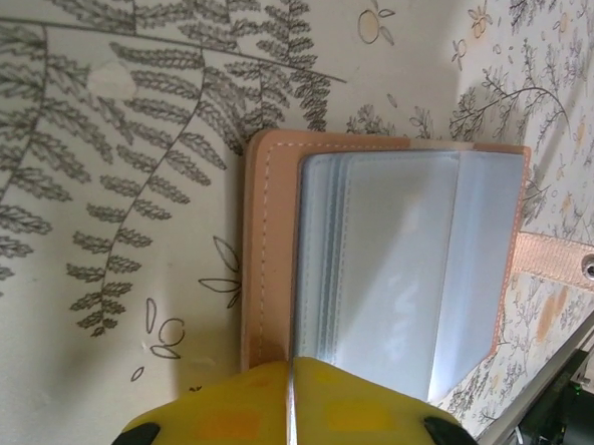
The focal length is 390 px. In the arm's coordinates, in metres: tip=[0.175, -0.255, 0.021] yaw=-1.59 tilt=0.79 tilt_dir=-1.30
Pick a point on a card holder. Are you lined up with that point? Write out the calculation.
Card holder: pixel (382, 254)
Going straight down, the gripper lands at: (269, 364)
Offset right in the image ≈ 0.032 m
Offset up in the image ≈ 0.026 m
Image right, in the arm's axes = (cos(yaw), sin(yaw)) = (cos(-1.59), sin(-1.59)) = (-0.019, -1.000)
Image up, in the arm's axes = (-sin(yaw), cos(yaw)) = (1.000, -0.019)
Move = offset right × image right + offset up × image up = 0.032 × (-0.019, -1.000) + 0.026 × (1.000, -0.019) = (0.025, -0.032) m
Goal = tip + move = (0.175, -0.255) + (0.025, -0.032) = (0.200, -0.287) m
Distance to move = √(0.025² + (-0.032)²) = 0.041 m
Lined up (within 0.02 m)? 0.041 ≥ 0.02, so no
